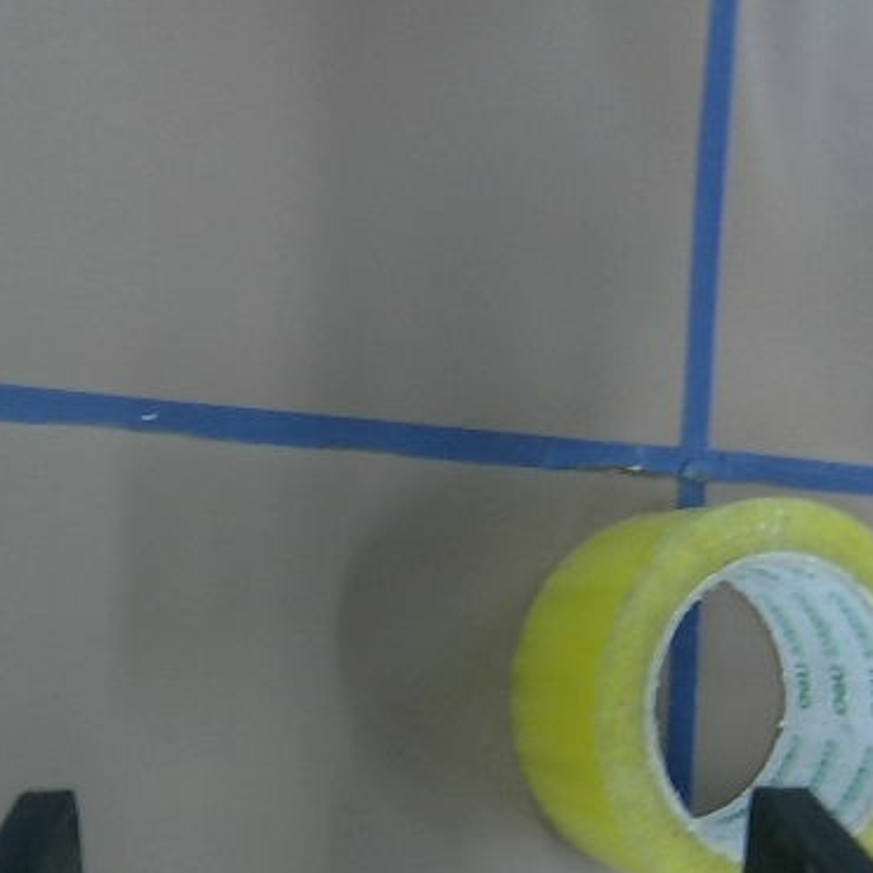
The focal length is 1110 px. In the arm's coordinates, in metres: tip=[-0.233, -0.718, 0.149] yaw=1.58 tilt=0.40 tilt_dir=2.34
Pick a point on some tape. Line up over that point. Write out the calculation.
Tape: pixel (843, 607)
Spot straight below the gripper: (229, 728)
Error right in the picture ≈ 0.166 m
Error up in the picture ≈ 0.030 m
Picture right, in the arm's axes = (cos(yaw), sin(yaw)) = (cos(1.58), sin(1.58)) = (-0.009, 1.000)
Picture up, in the arm's axes = (-sin(yaw), cos(yaw)) = (-1.000, -0.009)
Move = error right · picture right + error up · picture up = 0.166 · (-0.009, 1.000) + 0.030 · (-1.000, -0.009) = (-0.031, 0.166) m
Goal = tip + move = (-0.233, -0.718) + (-0.031, 0.166) = (-0.264, -0.552) m
Distance to move = √((-0.031)² + 0.166²) = 0.169 m
Lined up already (within 0.02 m)? 0.169 ≥ 0.02, so no
